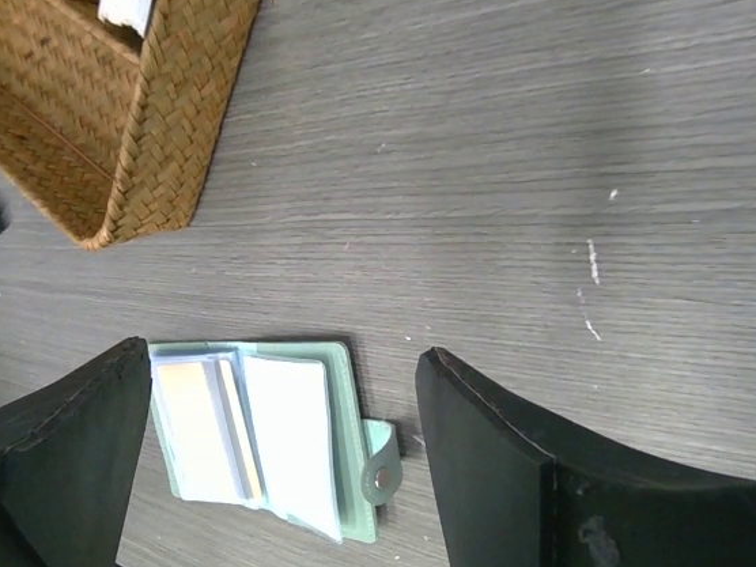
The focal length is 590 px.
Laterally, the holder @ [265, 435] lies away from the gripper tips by 0.013 m to the left.
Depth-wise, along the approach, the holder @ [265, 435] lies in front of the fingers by 0.060 m.
